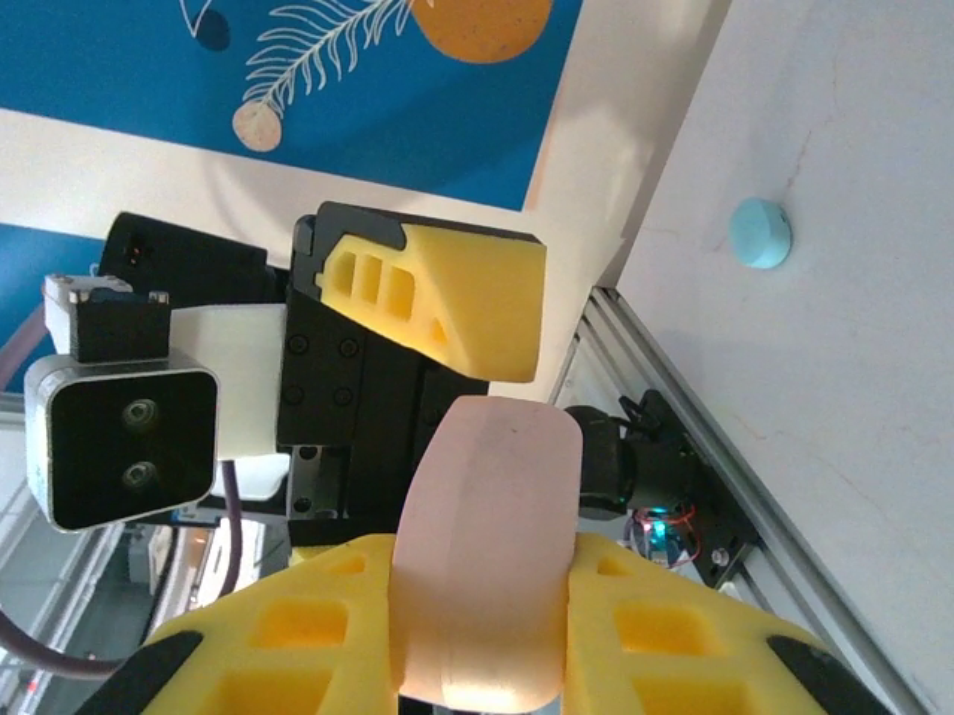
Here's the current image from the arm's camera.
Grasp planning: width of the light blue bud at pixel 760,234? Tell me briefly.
It measures about 4.8 centimeters.

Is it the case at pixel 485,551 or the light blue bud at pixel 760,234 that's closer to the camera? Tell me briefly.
the case

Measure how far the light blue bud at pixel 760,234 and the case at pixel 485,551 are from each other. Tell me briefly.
roughly 44.3 centimeters

